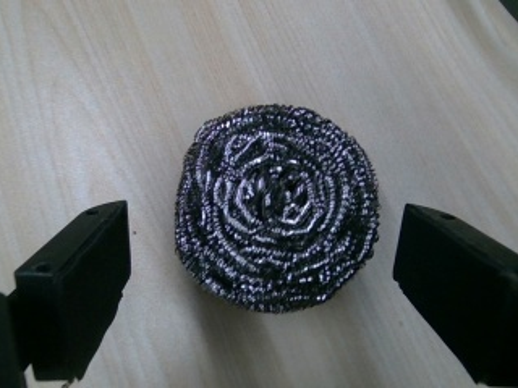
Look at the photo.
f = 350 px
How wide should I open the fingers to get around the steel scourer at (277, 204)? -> 0.054 meters
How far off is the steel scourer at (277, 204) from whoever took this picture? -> 0.092 meters
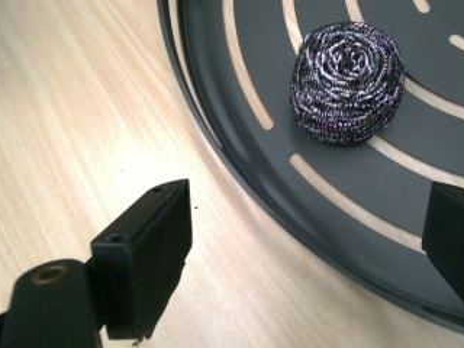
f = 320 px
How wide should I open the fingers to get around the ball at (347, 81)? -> 0.056 meters
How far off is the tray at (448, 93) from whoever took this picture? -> 0.183 meters
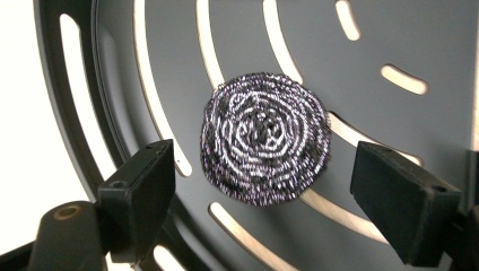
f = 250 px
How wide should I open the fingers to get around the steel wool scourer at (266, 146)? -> 0.055 meters
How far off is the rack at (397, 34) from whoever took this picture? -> 0.133 meters
